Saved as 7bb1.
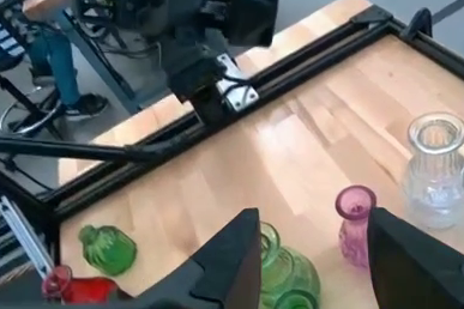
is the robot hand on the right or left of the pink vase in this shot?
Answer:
left
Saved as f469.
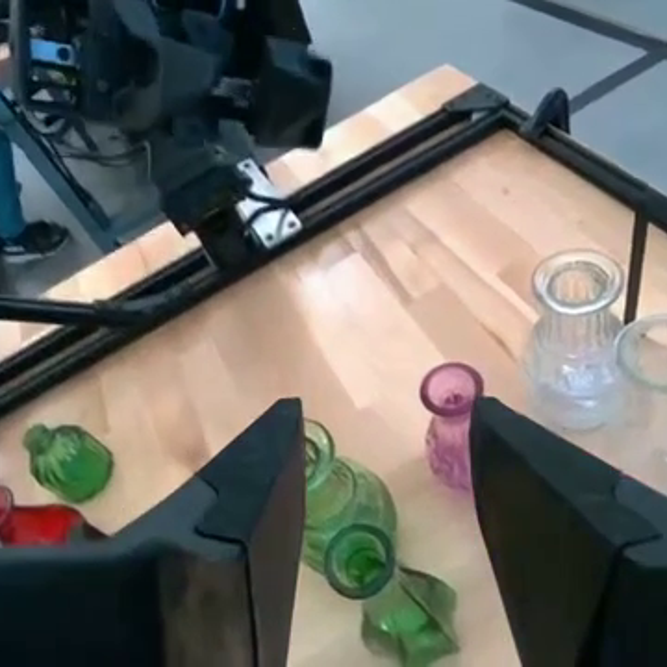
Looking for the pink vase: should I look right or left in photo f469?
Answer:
right
